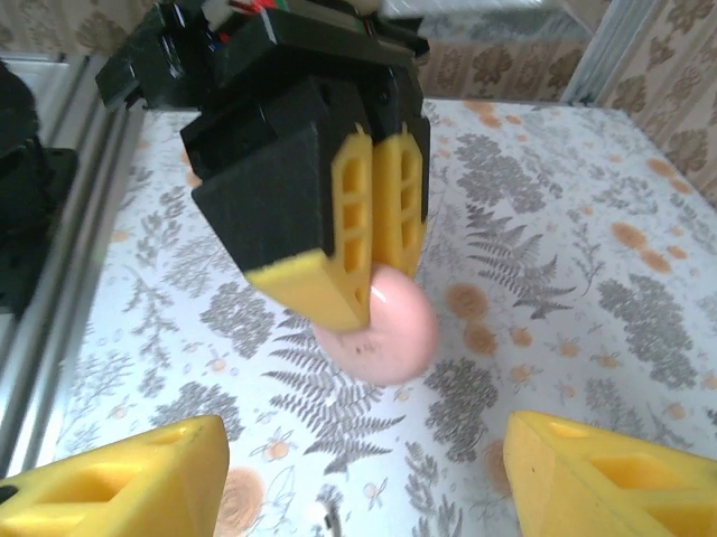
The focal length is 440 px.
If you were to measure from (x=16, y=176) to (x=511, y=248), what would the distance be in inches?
17.82

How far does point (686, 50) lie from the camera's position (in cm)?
59.2

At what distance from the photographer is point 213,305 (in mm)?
367

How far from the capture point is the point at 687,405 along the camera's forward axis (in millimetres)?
368

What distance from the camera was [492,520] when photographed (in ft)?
0.953

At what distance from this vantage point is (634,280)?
455 mm

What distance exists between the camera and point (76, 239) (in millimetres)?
393

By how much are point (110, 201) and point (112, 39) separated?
0.293m

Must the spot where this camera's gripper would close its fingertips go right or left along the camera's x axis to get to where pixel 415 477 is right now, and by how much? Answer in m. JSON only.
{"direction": "right", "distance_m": 0.036}

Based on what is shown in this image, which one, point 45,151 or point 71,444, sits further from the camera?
point 45,151

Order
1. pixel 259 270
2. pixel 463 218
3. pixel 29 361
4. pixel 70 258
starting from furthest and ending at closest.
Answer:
pixel 463 218
pixel 70 258
pixel 29 361
pixel 259 270

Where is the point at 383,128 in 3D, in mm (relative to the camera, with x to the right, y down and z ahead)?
(7, -47, 147)

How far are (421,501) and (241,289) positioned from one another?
0.220m

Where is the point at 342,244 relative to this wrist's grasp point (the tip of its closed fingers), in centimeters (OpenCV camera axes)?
(-0.7, -4.2, 3.3)

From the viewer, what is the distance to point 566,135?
625 mm

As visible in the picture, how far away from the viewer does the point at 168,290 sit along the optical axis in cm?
37.0

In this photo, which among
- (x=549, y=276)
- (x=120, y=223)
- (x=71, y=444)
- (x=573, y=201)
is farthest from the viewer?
(x=573, y=201)

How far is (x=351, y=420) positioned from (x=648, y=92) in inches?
26.35

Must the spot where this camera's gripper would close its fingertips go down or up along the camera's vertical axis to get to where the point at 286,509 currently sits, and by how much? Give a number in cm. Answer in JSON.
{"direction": "down", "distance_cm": 11.9}

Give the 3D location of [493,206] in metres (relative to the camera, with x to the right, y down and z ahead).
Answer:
(0.151, -0.071, 0.500)

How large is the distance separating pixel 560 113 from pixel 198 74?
679 mm

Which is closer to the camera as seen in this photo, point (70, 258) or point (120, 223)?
point (70, 258)

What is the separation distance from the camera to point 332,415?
1.055 ft

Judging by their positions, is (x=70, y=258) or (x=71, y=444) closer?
(x=71, y=444)

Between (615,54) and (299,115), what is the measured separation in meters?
0.779

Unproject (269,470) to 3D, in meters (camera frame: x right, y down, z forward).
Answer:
(-0.062, 0.136, 0.292)

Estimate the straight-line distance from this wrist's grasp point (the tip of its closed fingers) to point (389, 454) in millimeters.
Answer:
237
